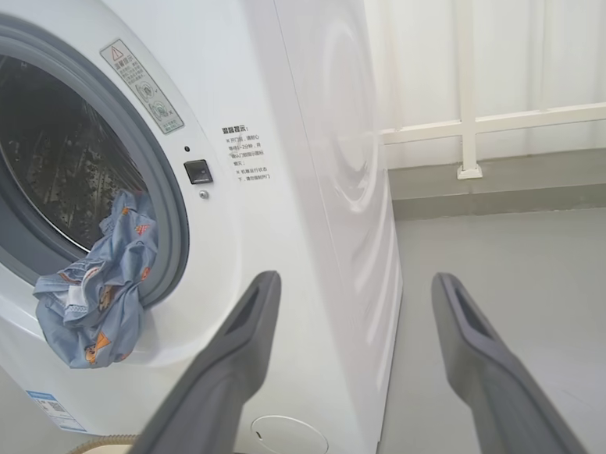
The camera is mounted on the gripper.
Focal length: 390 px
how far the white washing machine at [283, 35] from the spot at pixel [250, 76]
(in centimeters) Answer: 5.5 centimetres
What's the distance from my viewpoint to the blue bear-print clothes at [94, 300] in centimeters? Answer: 44.0 centimetres
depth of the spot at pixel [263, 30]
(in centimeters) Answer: 27.2 centimetres
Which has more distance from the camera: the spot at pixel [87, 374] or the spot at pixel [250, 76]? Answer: The spot at pixel [87, 374]
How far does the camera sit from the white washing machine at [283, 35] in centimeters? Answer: 30.3 centimetres
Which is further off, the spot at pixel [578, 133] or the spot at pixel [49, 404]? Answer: The spot at pixel [578, 133]
